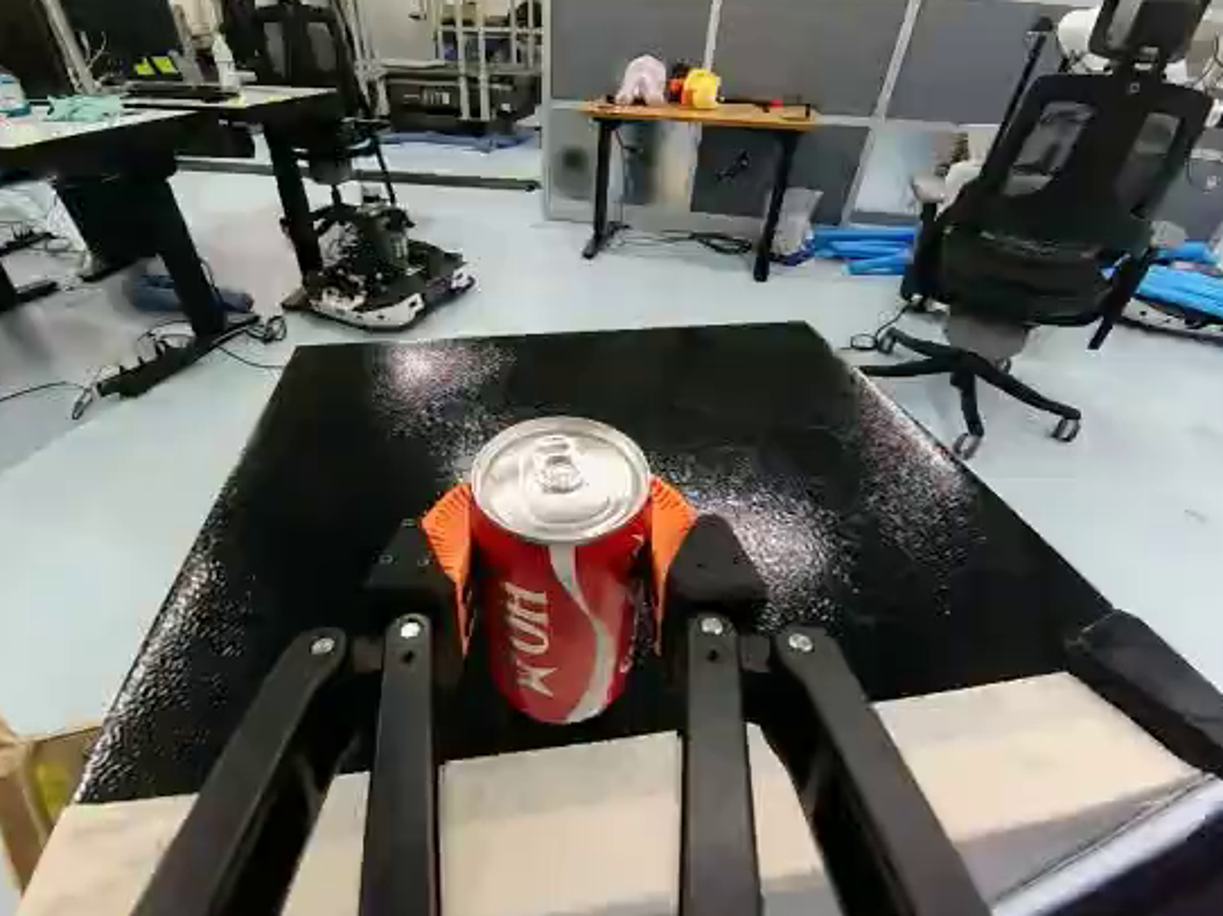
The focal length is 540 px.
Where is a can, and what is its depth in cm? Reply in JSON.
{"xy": [562, 601], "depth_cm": 16.0}
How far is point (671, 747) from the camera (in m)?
0.21
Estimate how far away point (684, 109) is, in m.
2.38
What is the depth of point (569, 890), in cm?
17.5
